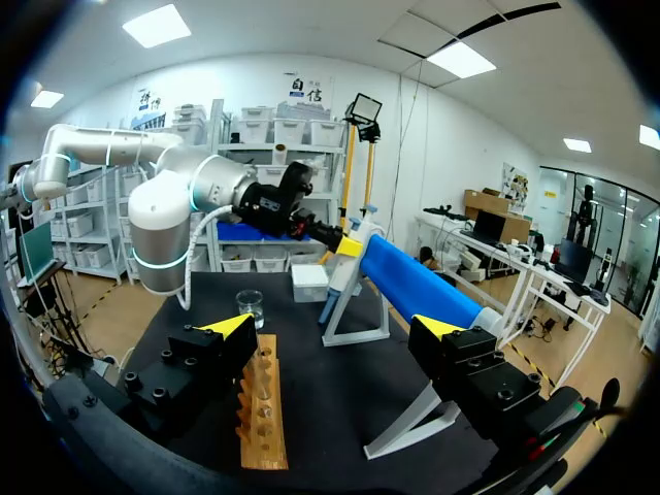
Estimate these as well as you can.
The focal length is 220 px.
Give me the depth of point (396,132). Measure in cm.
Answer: 238
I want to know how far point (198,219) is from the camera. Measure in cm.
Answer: 173
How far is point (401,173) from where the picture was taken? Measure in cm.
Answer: 257
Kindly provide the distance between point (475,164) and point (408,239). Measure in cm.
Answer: 176
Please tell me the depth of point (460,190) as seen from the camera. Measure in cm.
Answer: 286
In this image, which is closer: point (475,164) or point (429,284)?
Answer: point (429,284)
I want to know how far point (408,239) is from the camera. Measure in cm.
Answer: 287
